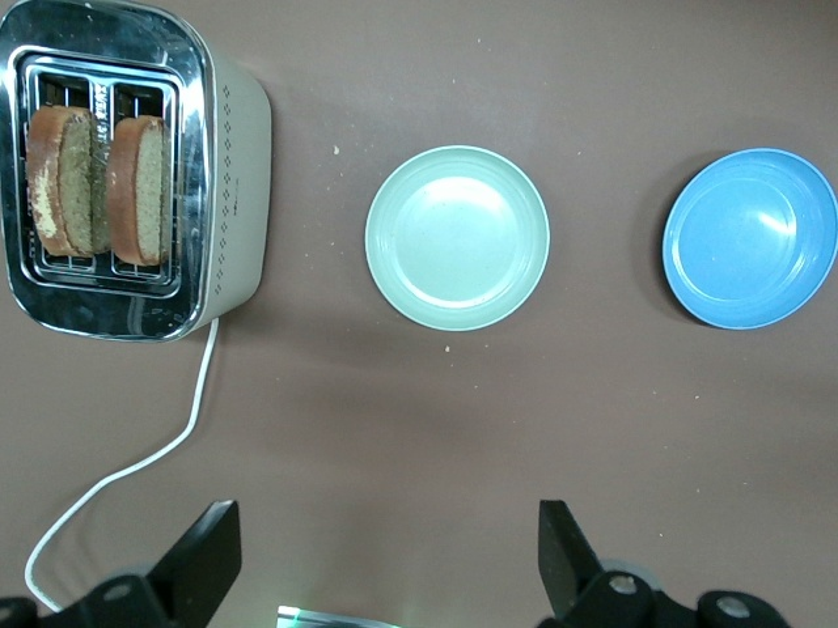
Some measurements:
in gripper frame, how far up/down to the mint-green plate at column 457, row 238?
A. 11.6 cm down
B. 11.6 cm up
B
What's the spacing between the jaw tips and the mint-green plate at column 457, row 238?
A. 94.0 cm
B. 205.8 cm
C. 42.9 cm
C
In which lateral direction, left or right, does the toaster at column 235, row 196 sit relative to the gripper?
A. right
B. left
B
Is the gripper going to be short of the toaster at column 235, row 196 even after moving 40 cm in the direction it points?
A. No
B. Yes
A
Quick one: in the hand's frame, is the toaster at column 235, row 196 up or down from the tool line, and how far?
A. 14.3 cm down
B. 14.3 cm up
B
